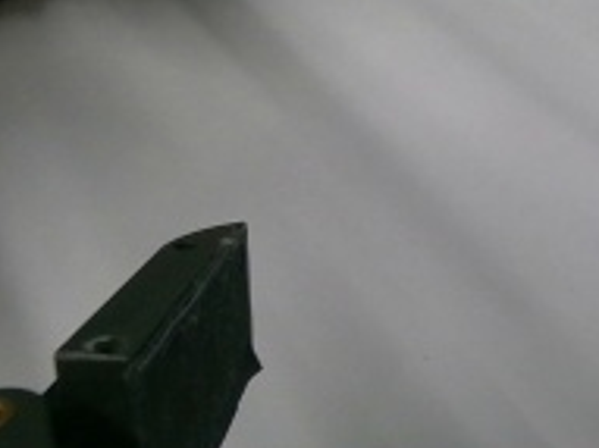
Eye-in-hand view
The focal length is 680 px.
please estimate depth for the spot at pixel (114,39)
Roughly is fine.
about 248 mm

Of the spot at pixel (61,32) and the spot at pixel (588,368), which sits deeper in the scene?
the spot at pixel (61,32)

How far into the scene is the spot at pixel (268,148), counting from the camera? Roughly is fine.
about 198 mm

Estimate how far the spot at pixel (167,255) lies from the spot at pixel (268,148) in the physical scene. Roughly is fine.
about 111 mm

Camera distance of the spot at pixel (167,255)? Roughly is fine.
about 90 mm

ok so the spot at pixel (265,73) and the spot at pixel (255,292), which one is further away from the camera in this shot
the spot at pixel (265,73)

